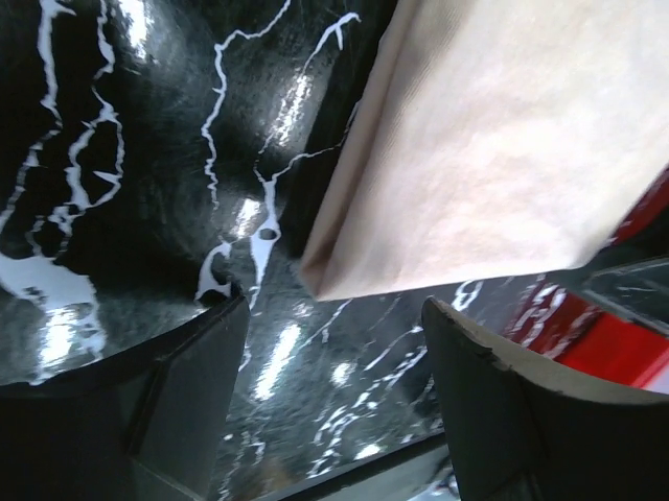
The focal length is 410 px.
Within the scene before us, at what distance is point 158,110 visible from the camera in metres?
0.10

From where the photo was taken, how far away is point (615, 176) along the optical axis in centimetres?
23.1

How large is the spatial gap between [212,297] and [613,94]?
0.20 metres

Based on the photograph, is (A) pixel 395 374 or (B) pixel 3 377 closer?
(B) pixel 3 377

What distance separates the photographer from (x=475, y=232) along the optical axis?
179 millimetres

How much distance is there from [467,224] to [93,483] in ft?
0.50

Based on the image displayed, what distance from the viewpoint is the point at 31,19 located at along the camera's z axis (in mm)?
76

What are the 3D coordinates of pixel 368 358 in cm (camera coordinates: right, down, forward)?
(1.9, 6.0, 23.5)

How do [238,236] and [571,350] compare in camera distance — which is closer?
[238,236]

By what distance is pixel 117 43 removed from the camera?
3.35 inches

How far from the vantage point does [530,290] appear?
0.32 meters

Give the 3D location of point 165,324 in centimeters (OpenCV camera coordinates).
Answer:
(-5.8, 2.4, 13.7)

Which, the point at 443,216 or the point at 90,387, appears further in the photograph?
the point at 443,216

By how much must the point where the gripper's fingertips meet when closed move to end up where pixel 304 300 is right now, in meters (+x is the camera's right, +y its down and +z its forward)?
(-0.011, 0.000, 0.022)

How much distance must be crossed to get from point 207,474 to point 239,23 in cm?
11.7

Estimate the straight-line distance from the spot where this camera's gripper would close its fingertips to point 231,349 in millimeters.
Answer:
38

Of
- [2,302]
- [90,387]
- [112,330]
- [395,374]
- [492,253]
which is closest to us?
[90,387]

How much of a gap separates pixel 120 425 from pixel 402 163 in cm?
10.0

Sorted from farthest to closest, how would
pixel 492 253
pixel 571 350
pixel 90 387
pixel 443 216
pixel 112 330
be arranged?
pixel 571 350, pixel 492 253, pixel 443 216, pixel 112 330, pixel 90 387

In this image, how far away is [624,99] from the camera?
0.632ft

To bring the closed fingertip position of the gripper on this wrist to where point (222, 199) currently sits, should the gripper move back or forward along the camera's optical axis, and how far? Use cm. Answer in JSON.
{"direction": "back", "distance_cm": 2.8}

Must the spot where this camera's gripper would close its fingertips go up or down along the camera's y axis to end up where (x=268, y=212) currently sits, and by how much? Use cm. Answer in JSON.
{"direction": "up", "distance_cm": 3.3}

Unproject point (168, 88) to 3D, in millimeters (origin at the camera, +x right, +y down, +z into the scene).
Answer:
(-40, -39, 95)

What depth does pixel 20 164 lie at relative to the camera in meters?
0.09

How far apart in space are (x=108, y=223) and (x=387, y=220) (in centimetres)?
8.5

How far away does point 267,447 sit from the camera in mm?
232

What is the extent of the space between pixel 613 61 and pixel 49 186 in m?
0.21
